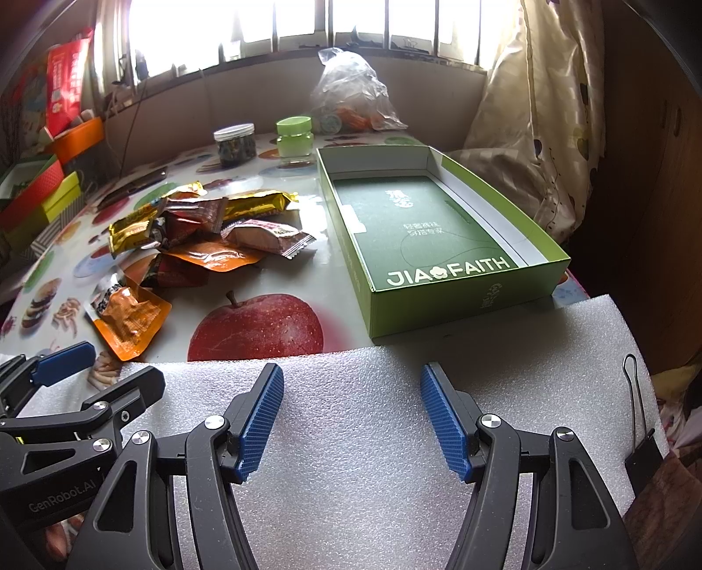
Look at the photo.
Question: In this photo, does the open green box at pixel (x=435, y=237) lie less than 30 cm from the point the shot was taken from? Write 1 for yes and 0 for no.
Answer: 1

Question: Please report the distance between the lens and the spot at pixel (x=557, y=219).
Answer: About 45 cm

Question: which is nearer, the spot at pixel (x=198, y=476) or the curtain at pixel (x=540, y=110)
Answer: The spot at pixel (x=198, y=476)

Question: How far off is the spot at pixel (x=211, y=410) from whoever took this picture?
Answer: About 11 cm

